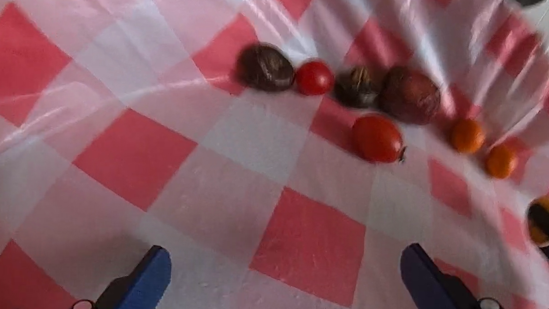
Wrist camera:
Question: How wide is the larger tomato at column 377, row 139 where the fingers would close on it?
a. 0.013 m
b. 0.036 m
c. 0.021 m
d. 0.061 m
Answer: b

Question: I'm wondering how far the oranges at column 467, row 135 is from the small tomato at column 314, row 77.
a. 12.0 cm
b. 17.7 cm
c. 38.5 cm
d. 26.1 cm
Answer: b

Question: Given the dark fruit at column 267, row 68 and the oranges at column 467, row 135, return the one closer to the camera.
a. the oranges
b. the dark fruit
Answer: b

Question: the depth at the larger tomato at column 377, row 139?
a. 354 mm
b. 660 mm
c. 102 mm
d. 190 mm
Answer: d

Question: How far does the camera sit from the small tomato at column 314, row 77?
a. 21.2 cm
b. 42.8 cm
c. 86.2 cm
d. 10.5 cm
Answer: a

